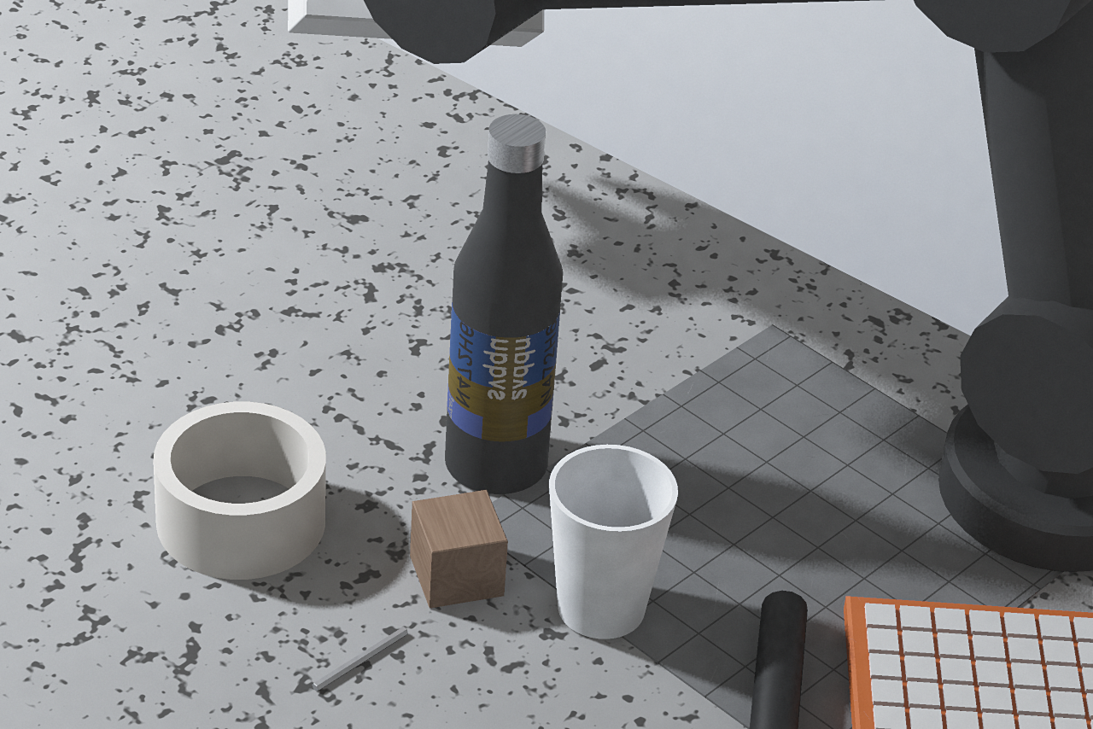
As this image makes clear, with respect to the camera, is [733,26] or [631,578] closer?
[631,578]

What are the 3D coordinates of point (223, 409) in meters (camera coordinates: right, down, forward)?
(-0.181, 0.025, 1.508)

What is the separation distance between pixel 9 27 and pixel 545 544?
630mm

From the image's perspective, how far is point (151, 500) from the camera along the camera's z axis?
1.517 meters

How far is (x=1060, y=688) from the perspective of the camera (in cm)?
142.0

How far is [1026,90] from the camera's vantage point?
1.382 metres

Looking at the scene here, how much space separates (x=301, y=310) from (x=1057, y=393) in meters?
0.478

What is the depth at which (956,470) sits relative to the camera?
1.526 m

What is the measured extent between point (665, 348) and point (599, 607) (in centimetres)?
26.3

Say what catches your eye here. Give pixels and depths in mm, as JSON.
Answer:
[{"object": "cup", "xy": [604, 556], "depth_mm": 1402}, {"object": "bottle", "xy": [505, 323], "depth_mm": 1457}]

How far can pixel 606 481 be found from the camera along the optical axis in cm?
144.9

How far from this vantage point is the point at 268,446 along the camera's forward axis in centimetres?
152.0

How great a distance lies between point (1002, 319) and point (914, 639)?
178mm

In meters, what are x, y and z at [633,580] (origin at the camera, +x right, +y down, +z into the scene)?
(0.046, 0.114, 1.420)

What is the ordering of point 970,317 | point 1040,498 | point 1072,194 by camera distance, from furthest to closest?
point 970,317 > point 1040,498 > point 1072,194

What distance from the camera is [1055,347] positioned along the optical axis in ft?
4.700

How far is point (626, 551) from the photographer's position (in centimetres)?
140.0

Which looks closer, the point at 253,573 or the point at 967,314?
the point at 253,573
